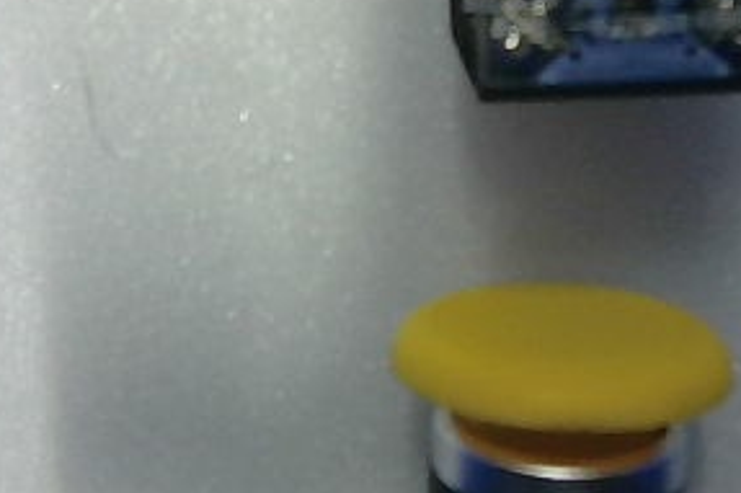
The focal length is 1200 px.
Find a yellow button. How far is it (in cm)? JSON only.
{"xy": [515, 354], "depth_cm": 13.6}
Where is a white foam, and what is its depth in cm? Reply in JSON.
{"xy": [176, 143], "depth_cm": 15.2}
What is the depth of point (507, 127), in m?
0.15
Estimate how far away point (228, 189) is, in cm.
15.3
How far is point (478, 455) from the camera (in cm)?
13.1
